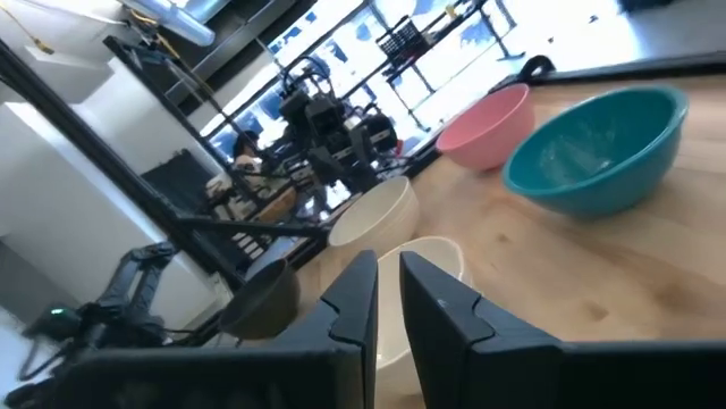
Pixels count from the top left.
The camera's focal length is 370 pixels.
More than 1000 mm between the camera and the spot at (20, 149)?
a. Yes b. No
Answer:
a. Yes
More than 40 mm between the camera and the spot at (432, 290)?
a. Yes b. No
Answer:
a. Yes
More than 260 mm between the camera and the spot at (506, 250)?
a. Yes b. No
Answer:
a. Yes
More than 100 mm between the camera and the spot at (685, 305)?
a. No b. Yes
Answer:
b. Yes
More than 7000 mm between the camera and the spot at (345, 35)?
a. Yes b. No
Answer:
b. No
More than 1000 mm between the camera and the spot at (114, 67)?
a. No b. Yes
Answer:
b. Yes
